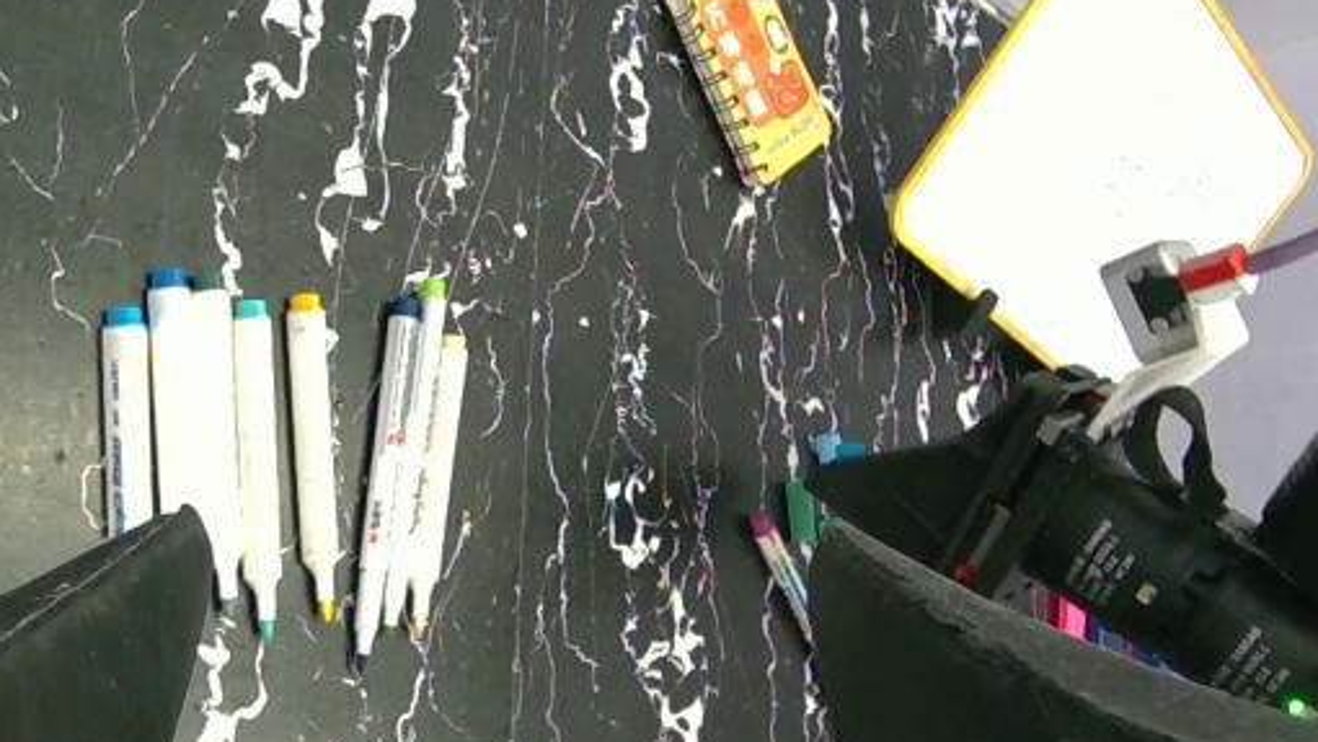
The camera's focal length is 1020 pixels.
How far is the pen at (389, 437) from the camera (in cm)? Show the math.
Physical size ≈ 13.4 cm
Endpoints: (361, 670), (407, 298)
Size in the image = √((407 - 361)² + (670 - 298)²) = 375 px
Depth = focal length · physical size / size in the image = 1020 · 13.4 / 375 = 36.4 cm
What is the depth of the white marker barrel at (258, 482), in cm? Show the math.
Physical size ≈ 11.1 cm
Endpoints: (252, 298), (264, 636)
Size in the image = √((264 - 252)² + (636 - 298)²) = 338 px
Depth = focal length · physical size / size in the image = 1020 · 11.1 / 338 = 33.5 cm
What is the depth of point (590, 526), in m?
0.430
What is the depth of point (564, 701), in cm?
41.2
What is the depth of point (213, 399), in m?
0.323
